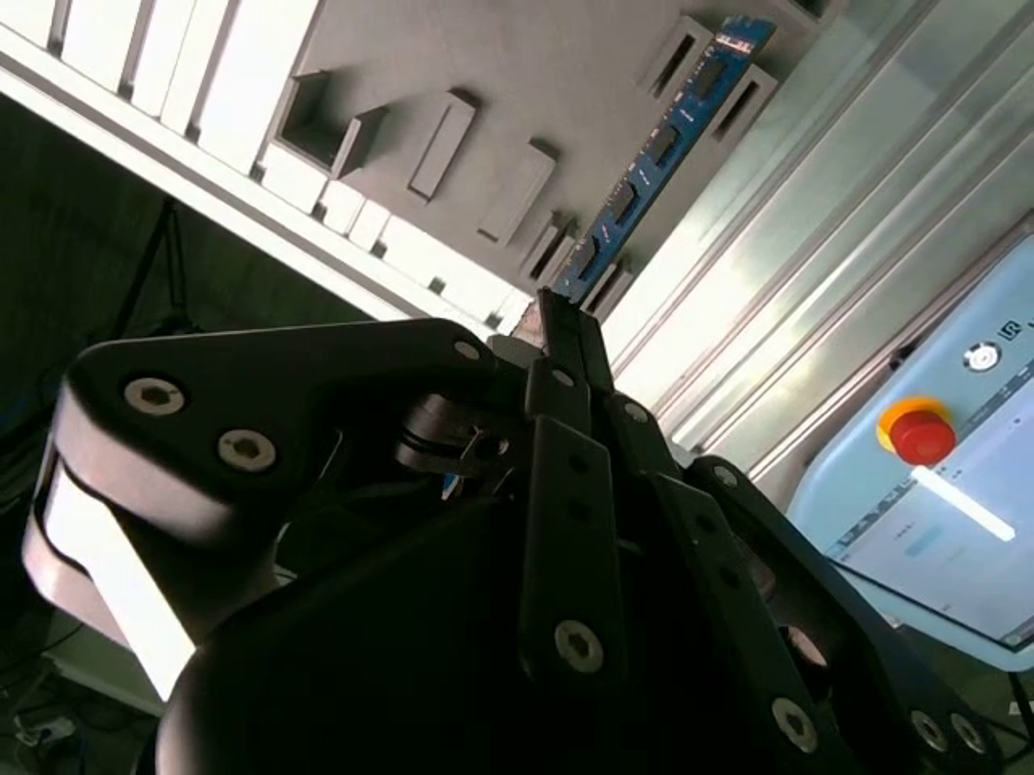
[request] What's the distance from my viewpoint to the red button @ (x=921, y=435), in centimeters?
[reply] 33.3
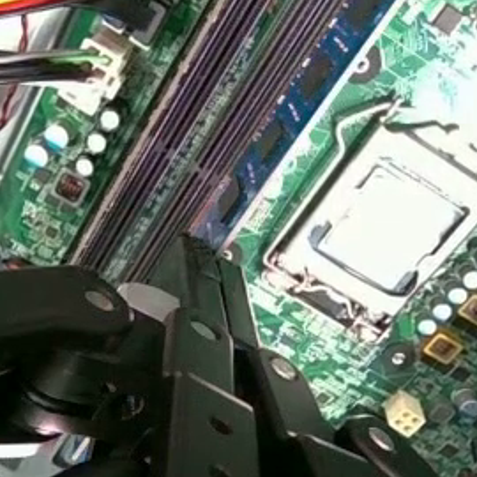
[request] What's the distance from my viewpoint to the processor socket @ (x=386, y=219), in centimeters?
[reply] 22.6
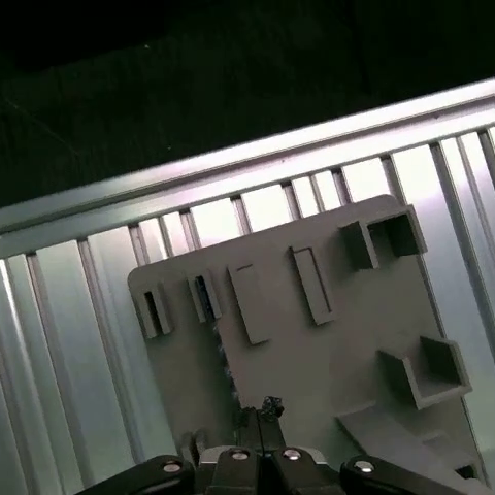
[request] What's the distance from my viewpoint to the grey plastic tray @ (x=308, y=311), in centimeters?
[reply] 29.7
